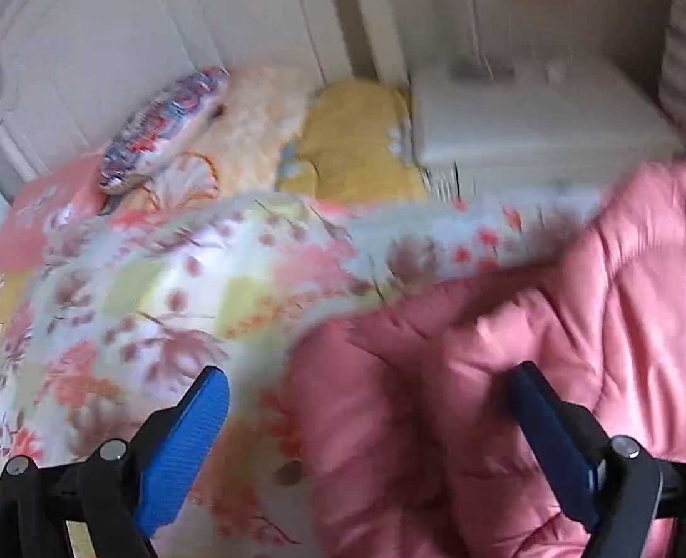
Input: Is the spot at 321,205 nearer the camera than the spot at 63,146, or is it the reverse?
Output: the spot at 321,205
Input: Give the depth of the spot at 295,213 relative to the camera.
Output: 0.362 m
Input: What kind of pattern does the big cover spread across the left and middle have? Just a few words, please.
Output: Flowers and leafy sprigs
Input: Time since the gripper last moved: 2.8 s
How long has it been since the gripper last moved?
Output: It has been 2.8 seconds since the gripper last moved.
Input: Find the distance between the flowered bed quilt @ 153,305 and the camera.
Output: 0.309 m
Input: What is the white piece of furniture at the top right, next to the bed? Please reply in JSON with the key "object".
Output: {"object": "nightstand"}
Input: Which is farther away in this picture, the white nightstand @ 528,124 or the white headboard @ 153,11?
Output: the white headboard
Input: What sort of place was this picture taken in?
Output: It looks like a bedroom, with the camera looking over a bed.
